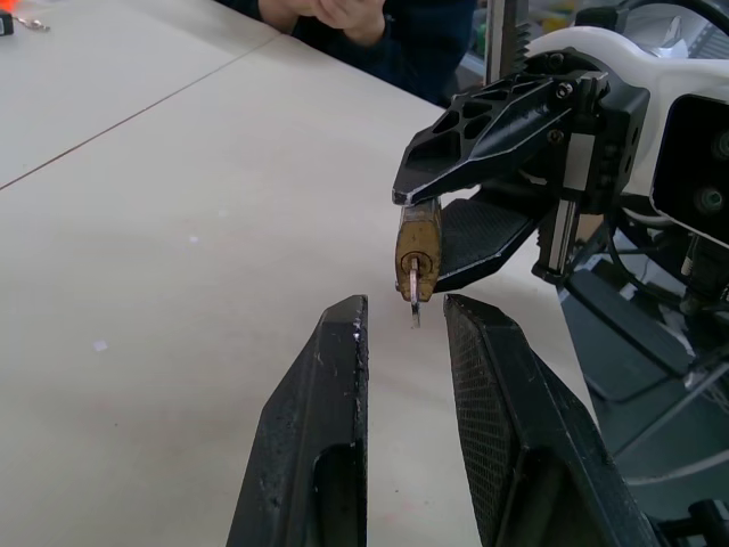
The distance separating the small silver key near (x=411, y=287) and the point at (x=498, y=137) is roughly 4 cm.
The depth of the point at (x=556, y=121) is 13 cm.
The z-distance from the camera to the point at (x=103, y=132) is 29 cm.
